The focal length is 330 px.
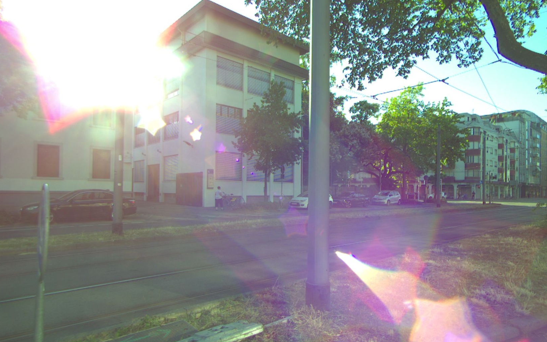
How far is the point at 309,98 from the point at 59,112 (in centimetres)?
2038

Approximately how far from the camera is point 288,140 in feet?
74.7

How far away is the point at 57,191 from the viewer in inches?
751

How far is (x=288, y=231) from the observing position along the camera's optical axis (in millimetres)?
11339

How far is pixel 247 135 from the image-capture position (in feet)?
80.9

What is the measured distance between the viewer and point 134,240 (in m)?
9.02

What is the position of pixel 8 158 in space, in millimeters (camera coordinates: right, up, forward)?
(-14295, 657, 17565)

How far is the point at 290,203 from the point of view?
26013 millimetres

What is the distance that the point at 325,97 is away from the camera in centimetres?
370

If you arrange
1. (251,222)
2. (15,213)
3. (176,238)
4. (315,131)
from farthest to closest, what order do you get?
1. (15,213)
2. (251,222)
3. (176,238)
4. (315,131)

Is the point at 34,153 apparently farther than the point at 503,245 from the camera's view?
Yes

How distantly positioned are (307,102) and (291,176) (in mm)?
28944

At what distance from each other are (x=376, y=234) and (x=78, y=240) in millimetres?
8697

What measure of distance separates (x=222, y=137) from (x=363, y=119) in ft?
71.7

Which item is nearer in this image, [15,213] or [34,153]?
[15,213]

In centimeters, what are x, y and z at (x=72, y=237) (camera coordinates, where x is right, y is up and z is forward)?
(-531, -169, 856)

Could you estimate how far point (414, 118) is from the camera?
3904 cm

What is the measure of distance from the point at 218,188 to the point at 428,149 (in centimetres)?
2955

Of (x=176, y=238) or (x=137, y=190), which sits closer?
(x=176, y=238)

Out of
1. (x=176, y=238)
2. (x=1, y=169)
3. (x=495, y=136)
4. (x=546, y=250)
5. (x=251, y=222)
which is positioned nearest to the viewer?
(x=546, y=250)

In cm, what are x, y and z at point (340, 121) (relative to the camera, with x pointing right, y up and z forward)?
(734, 528, 3673)

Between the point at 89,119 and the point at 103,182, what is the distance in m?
3.82

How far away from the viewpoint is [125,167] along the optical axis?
71.3ft
